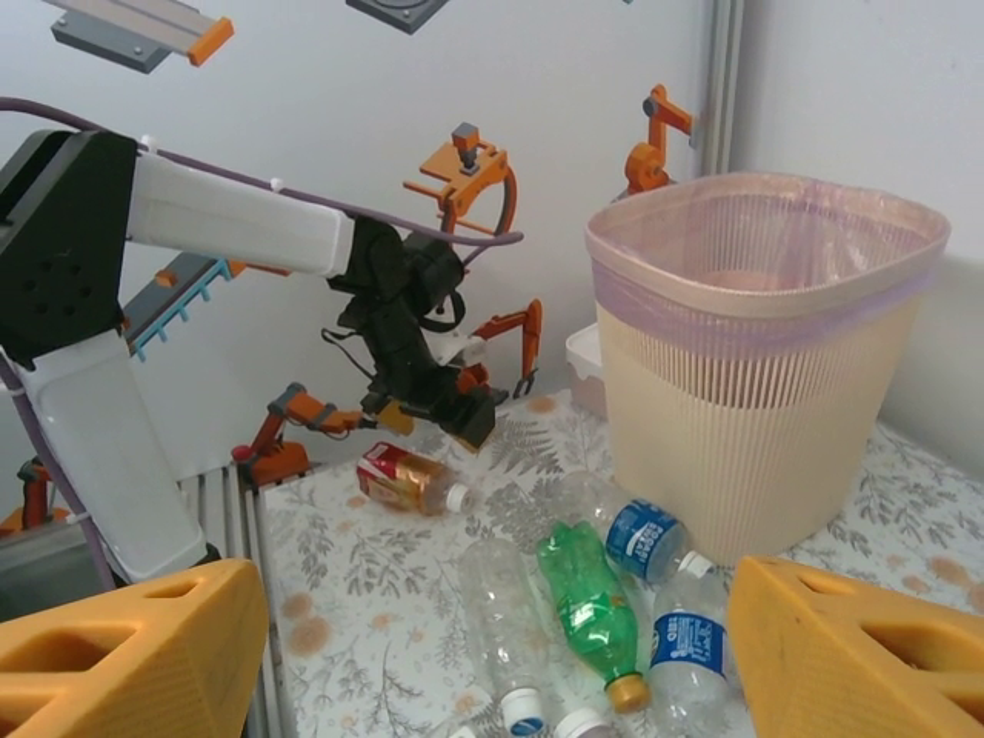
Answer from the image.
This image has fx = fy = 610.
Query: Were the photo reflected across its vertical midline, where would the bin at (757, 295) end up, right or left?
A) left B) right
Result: A)
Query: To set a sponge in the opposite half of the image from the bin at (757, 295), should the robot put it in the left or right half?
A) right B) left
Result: B)
